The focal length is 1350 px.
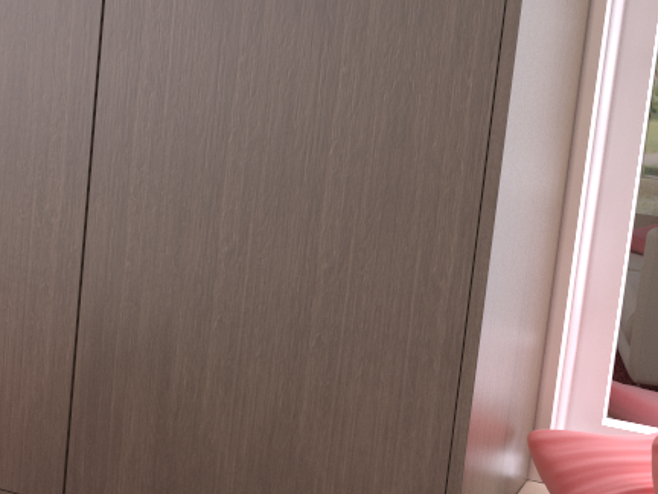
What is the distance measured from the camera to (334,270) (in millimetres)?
2176

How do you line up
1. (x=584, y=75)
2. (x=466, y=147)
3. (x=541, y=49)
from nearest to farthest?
(x=466, y=147)
(x=541, y=49)
(x=584, y=75)

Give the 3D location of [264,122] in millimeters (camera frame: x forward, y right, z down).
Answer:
(2185, -105, -201)

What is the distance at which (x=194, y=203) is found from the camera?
224cm

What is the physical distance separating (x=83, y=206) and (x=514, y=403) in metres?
0.84

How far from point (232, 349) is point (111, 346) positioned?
228 millimetres

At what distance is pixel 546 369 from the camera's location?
269 centimetres

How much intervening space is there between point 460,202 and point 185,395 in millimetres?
582

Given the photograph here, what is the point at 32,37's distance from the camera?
7.58 feet

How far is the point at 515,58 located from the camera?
204cm

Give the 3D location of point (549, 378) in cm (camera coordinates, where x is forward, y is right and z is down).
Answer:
(270, 42, 26)

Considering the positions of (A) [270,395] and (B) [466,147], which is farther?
(A) [270,395]

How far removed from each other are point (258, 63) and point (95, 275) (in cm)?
48

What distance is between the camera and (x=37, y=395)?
239cm

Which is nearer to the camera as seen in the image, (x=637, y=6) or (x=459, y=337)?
(x=459, y=337)

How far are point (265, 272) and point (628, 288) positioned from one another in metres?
0.87

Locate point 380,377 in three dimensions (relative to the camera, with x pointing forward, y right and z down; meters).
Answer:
(2.17, 0.08, 0.21)

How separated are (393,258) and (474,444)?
0.32m

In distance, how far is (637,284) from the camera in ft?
8.99

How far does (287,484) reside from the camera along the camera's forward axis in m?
2.25

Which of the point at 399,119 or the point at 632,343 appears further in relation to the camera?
the point at 632,343

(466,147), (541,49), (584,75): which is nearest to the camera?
(466,147)

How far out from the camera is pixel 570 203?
8.67 ft
